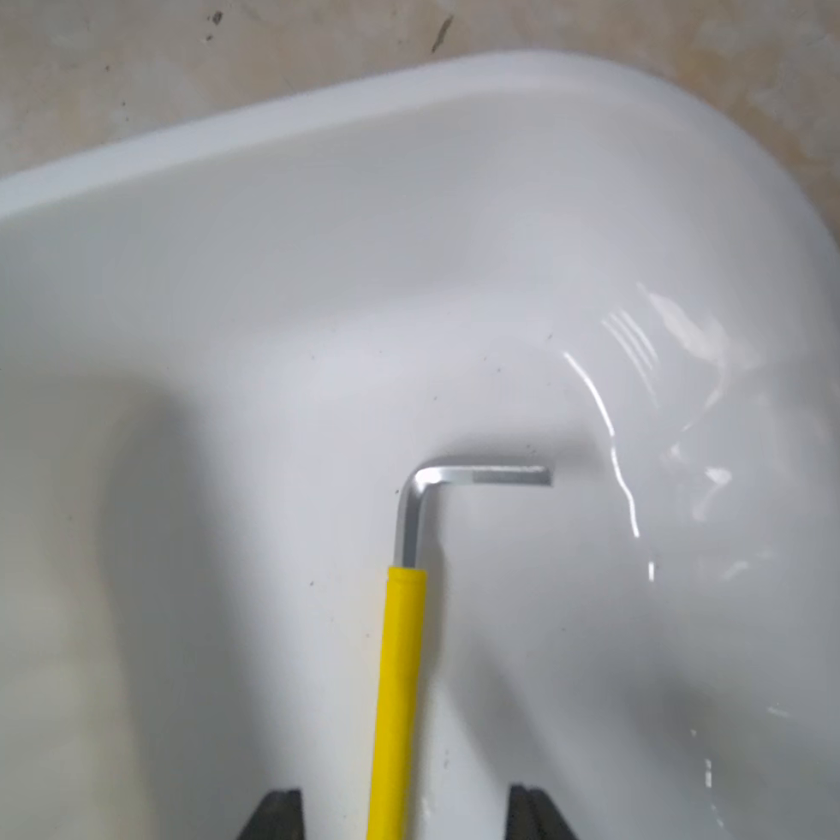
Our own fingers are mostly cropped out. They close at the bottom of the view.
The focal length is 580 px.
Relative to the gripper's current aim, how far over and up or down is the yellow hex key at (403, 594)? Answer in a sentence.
The horizontal and vertical correction to target the yellow hex key at (403, 594) is 5 millimetres right and 10 millimetres up.
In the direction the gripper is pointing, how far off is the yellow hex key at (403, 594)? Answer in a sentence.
Along the tool axis, the yellow hex key at (403, 594) sits beyond the tool tip by 47 millimetres.
